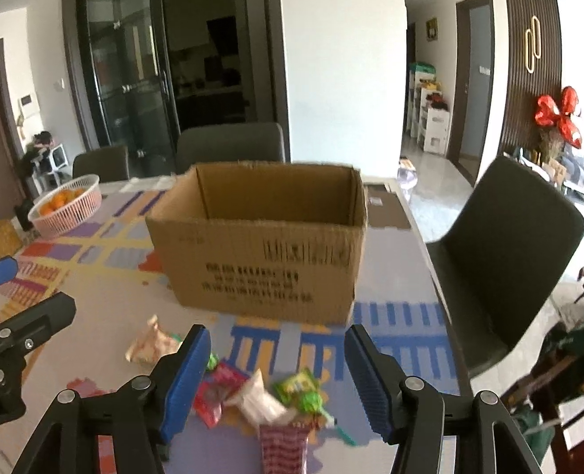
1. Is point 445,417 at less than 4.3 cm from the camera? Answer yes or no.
No.
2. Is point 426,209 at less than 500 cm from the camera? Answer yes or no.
Yes.
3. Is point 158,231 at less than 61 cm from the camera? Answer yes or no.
Yes.
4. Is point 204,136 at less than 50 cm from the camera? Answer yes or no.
No.
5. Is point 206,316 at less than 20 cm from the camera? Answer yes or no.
No.
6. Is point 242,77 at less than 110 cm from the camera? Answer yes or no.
No.
